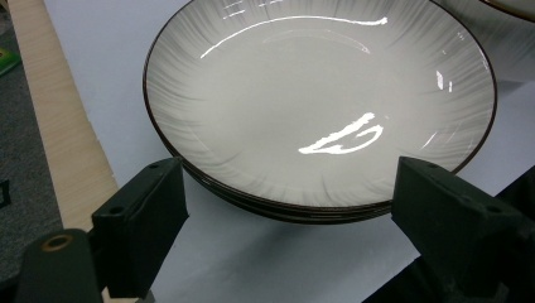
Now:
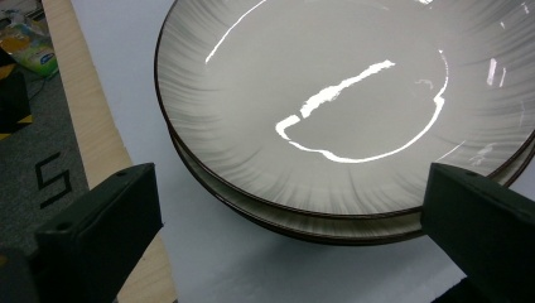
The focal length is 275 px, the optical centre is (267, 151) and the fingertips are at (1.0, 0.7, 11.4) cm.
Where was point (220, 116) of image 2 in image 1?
[203, 122]
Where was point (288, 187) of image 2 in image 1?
[265, 185]
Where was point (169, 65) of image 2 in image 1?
[158, 71]
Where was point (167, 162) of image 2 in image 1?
[144, 157]
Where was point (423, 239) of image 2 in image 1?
[384, 218]
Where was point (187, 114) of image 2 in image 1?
[172, 116]
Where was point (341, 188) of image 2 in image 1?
[313, 188]
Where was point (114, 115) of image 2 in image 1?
[86, 109]
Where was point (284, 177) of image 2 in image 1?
[262, 177]
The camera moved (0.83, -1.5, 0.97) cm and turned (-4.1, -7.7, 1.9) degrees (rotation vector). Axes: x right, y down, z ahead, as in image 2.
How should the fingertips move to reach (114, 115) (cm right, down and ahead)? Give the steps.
Match in image 1: (86, 109)
Lens distortion: small
Corrected for the turn = (86, 109) rotated by (4.1, 7.7, -1.9) degrees = (132, 98)
Shift in x = 132 − 114 = 18 px
Pixels from centre = 132 − 267 = -135 px
Depth = (focal length × move right − pixels from centre × move ahead) ÷ shift = (275 × 0.83 − (-135) × 0.97) ÷ 18 = (228.25 − (-130.95)) ÷ 18 = 359.2 ÷ 18 = 20.0 cm
Right of the camera ≈ -11.3 cm
Down from the camera ≈ -2.7 cm
Offset = (right, down, depth) − fingertips = (-11.3, -2.7, 20.0) − (1.0, 0.7, 11.4) = (-12.3, -3.4, 8.6) cm
Between the fingers? no
